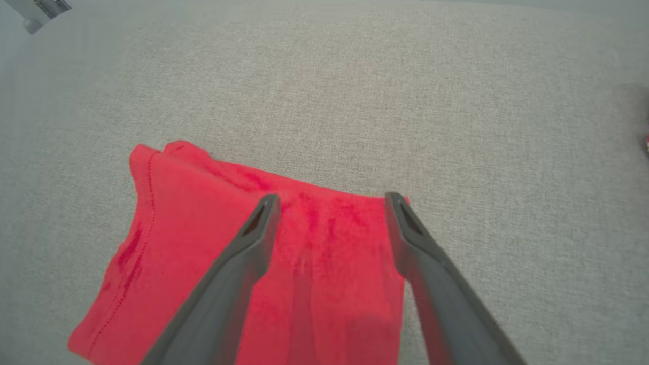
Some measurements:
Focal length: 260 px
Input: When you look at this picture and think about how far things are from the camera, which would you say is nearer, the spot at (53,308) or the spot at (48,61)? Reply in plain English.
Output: The spot at (53,308) is nearer the lens.
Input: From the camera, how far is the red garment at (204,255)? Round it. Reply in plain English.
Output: It's 8 inches away.
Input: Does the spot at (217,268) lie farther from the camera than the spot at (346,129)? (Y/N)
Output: N.
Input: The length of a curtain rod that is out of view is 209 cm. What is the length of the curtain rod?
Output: 209 cm.
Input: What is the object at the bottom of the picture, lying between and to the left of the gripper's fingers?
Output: It is a piece of red fabric with a stitched edge.
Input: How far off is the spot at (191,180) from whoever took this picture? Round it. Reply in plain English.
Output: I'd say 8 inches.
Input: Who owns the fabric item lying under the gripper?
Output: The photo can't tell.
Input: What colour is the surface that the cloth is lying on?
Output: The surface is grey.
